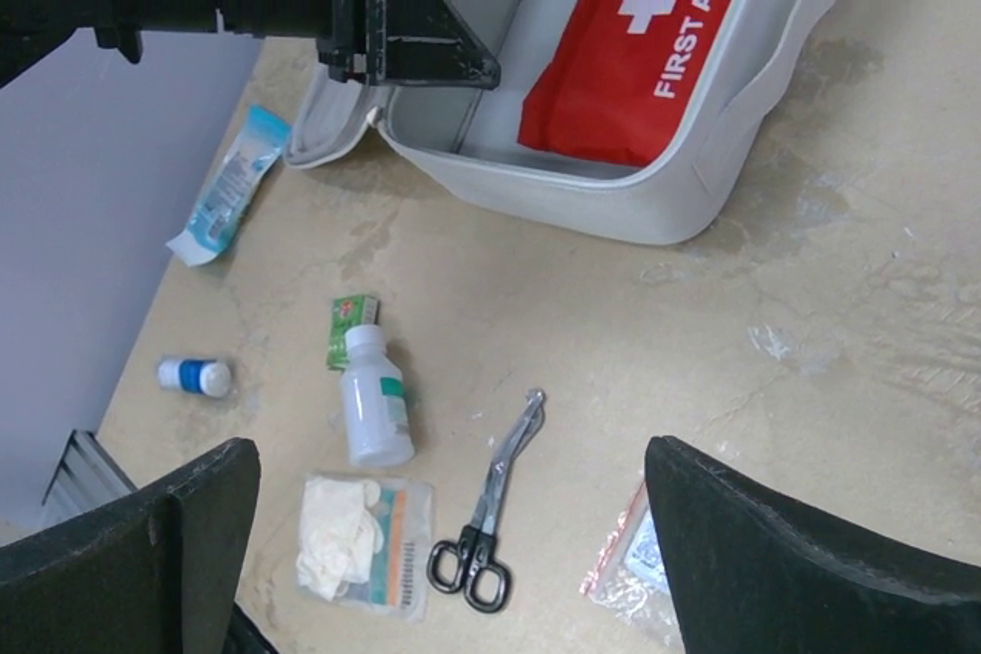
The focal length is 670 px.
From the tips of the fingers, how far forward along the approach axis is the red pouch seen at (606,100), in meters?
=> 0.311 m
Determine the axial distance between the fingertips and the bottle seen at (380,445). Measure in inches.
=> 6.5 in
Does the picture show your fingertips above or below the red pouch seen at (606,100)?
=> below
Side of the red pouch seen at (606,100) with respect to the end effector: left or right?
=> right
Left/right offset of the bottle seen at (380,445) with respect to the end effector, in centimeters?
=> 5.1 cm to the left
